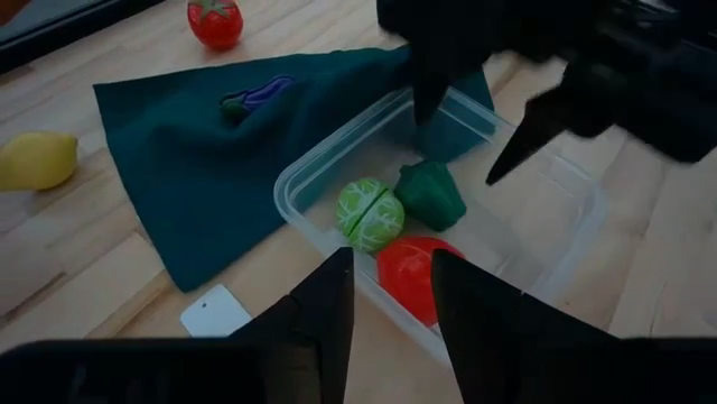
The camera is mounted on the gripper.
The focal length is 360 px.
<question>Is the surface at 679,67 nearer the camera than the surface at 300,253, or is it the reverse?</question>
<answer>The surface at 679,67.</answer>
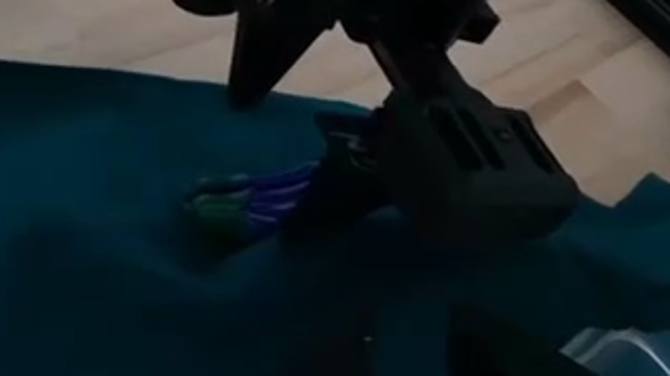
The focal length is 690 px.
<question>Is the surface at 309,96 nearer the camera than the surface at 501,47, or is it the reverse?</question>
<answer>The surface at 309,96.</answer>
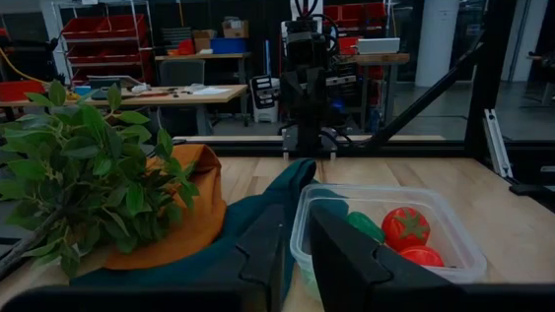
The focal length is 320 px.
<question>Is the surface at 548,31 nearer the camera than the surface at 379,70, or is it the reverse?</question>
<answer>The surface at 379,70.</answer>
